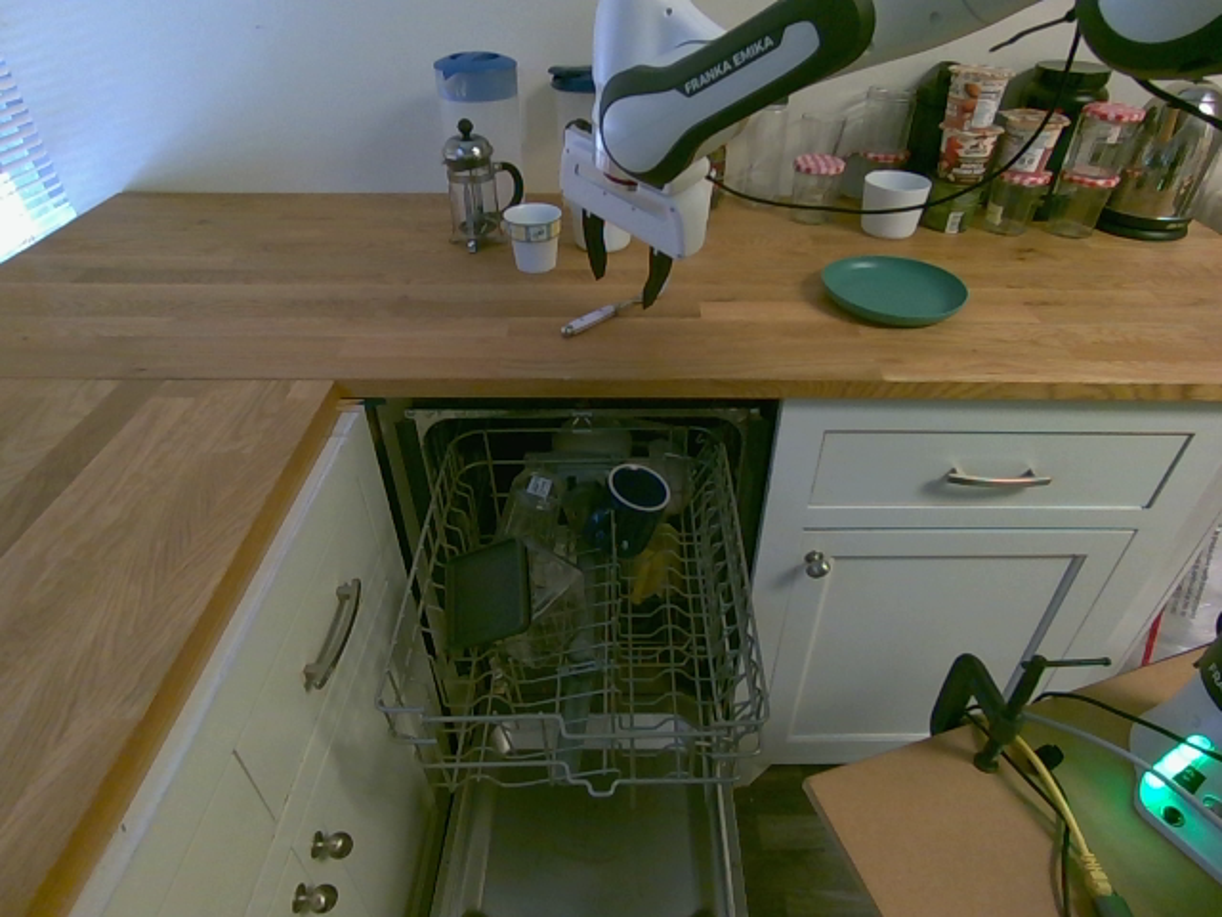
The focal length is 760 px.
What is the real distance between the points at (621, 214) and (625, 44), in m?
0.19
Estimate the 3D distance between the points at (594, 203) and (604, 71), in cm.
17.1
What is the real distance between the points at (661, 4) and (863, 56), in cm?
22.6
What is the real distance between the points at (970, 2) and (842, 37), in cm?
8.4
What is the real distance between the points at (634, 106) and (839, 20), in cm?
17.7
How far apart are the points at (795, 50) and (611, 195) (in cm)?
33.4
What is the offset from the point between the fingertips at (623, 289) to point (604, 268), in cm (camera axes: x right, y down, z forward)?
-2.4, -3.0, 1.4
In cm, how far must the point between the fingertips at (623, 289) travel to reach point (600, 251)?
5.5
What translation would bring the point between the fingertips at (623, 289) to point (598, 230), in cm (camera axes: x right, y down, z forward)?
-3.1, -6.4, -3.8
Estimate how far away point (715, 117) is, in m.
0.61
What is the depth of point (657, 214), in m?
0.83
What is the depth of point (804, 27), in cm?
54.5
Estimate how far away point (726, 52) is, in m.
0.58
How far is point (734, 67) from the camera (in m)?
0.58
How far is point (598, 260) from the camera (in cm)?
96.2
